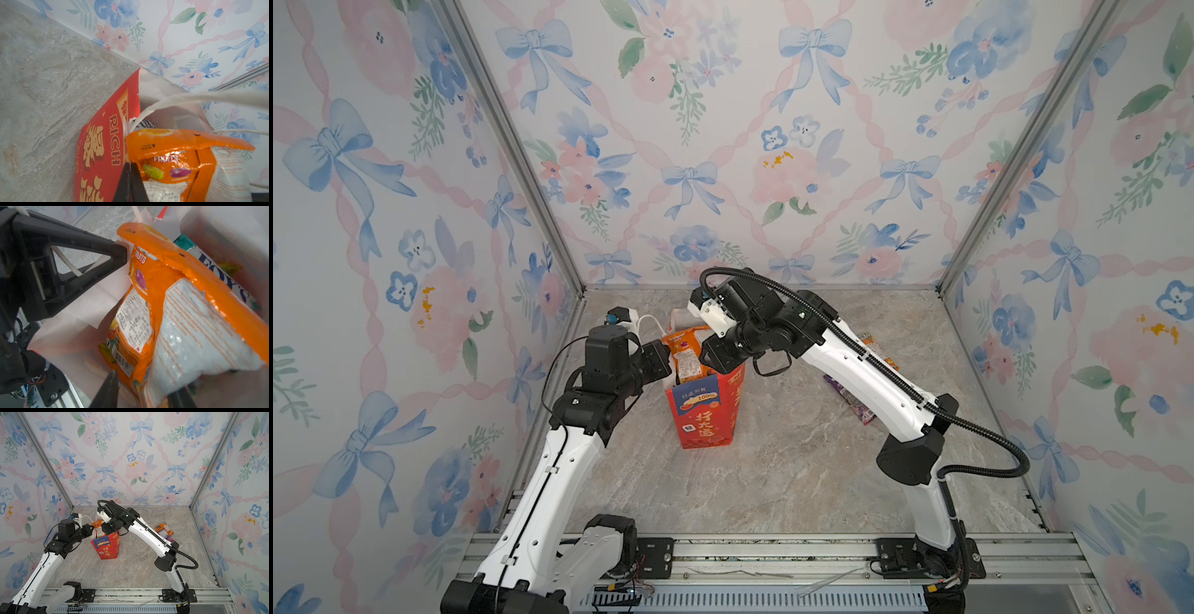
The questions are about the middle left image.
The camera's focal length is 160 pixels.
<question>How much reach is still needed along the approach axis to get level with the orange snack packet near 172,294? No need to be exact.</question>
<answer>1 cm</answer>
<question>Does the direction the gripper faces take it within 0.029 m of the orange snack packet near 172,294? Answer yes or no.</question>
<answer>no</answer>
